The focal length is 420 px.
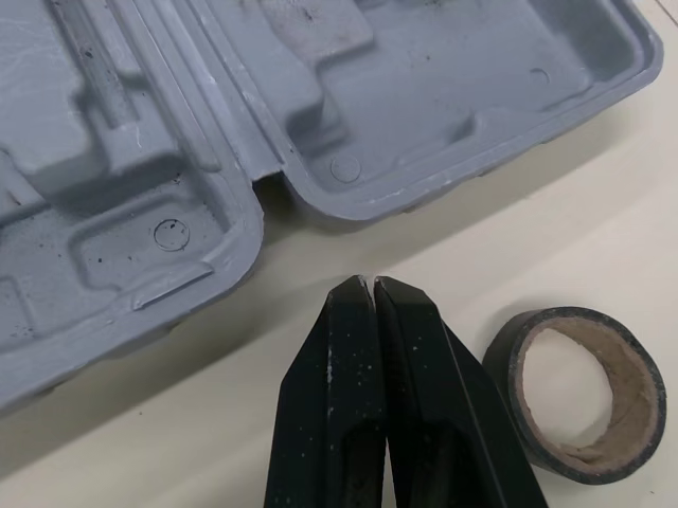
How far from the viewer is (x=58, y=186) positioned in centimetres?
8.9

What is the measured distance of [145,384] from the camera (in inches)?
3.62

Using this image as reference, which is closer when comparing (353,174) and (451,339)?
(451,339)

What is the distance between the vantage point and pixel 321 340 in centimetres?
7.3

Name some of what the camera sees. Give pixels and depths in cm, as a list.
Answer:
- black tape roll [576,392]: 10.9 cm

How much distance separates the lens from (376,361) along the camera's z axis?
0.065 meters

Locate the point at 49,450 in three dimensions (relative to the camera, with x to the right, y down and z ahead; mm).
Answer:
(-62, 41, 86)

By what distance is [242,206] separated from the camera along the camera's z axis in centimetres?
8.9

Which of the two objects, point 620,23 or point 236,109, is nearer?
point 236,109

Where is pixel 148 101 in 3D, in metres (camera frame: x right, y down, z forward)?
(-0.045, -0.036, 0.095)

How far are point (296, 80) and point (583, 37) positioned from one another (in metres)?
0.100

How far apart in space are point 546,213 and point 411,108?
5.1 centimetres

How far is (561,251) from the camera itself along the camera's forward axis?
12.1 centimetres

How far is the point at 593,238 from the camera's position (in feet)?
0.409

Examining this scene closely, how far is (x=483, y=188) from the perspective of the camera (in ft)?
0.399

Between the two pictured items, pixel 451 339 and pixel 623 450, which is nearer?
pixel 451 339

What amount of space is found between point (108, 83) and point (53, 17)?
0.068 feet

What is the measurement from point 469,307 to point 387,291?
37 mm
